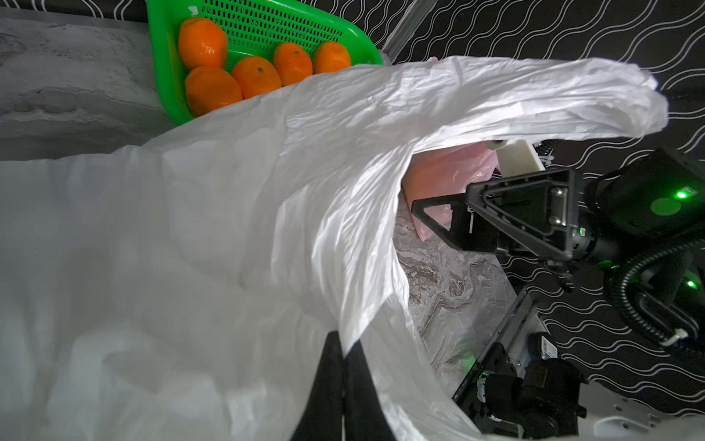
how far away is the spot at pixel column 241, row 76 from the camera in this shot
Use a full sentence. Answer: The camera sees the spot at pixel column 241, row 76 at a depth of 365 millimetres.
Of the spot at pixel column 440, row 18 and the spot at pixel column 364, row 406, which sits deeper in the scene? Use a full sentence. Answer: Between the spot at pixel column 440, row 18 and the spot at pixel column 364, row 406, the object deeper in the scene is the spot at pixel column 440, row 18.
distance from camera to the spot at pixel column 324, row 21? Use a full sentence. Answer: In this image, the depth of the spot at pixel column 324, row 21 is roughly 444 millimetres.
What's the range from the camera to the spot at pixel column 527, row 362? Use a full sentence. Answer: The estimated depth of the spot at pixel column 527, row 362 from the camera is 536 millimetres.
